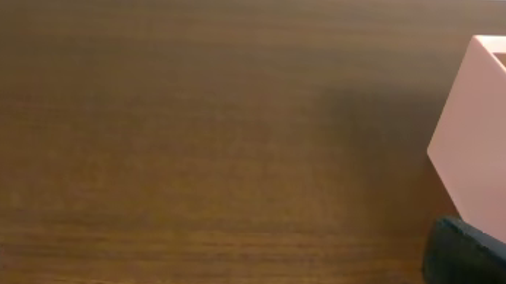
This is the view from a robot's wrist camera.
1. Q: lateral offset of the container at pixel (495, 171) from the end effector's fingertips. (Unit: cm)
Close to 16.9 centimetres to the right.
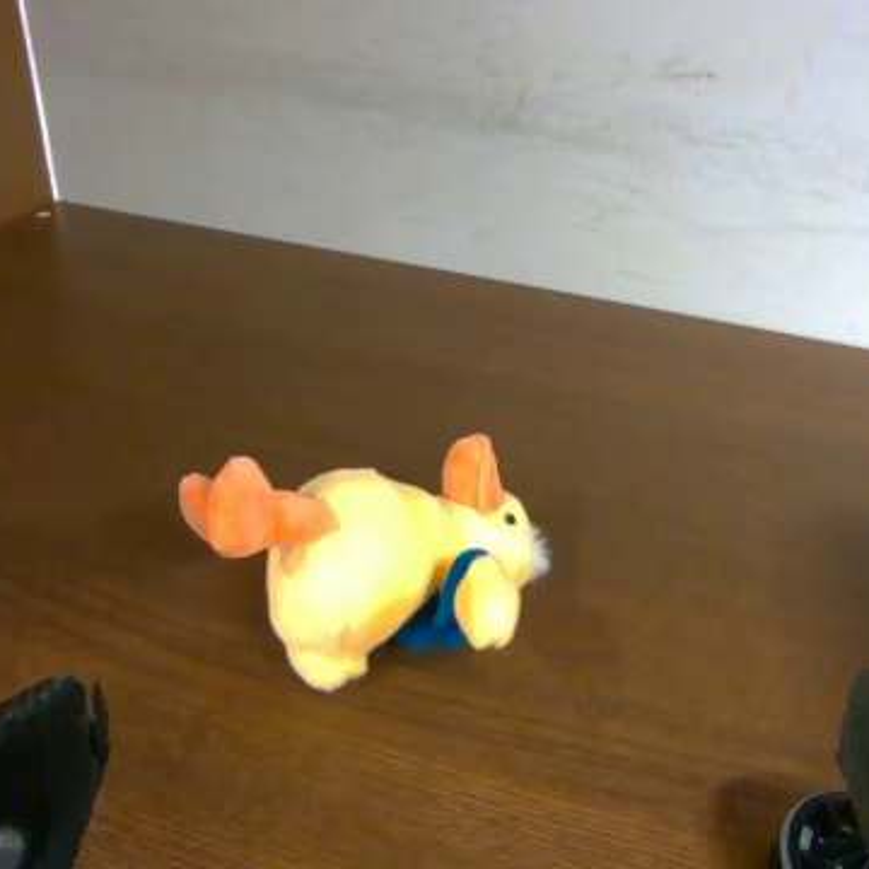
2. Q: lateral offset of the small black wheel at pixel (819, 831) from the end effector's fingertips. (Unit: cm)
Close to 10.5 centimetres to the right.
